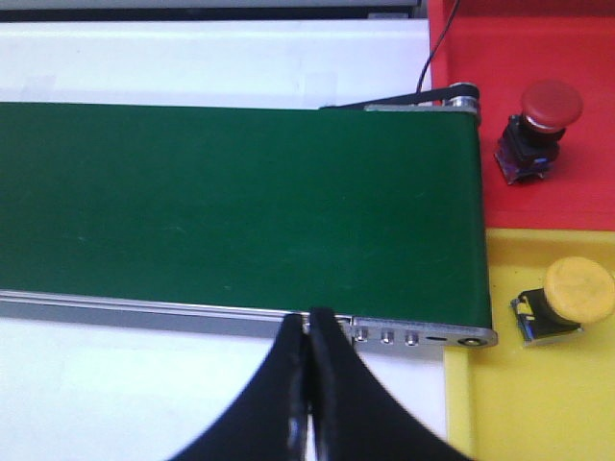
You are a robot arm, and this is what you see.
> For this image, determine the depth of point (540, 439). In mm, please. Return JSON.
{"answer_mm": 291}
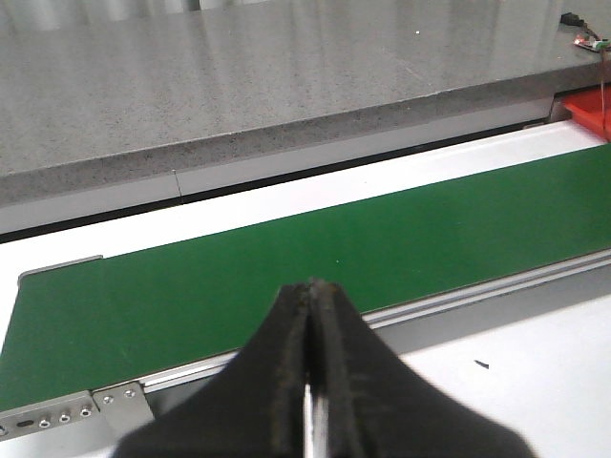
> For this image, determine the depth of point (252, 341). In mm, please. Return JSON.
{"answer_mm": 89}
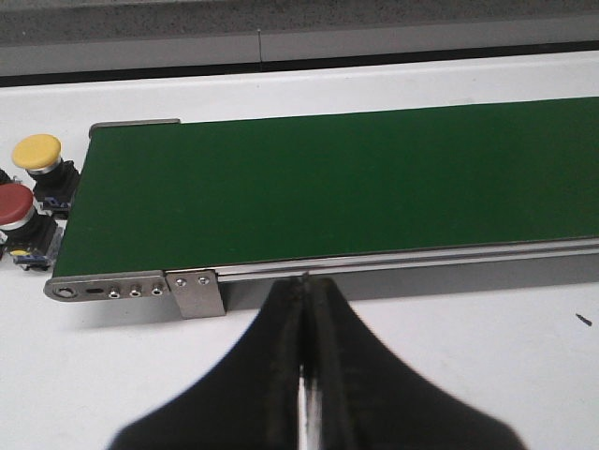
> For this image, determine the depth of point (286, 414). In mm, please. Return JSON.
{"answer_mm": 69}
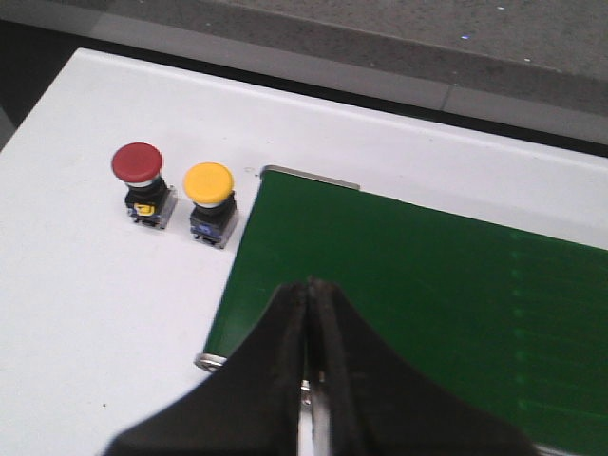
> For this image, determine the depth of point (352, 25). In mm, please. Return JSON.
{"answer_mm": 437}
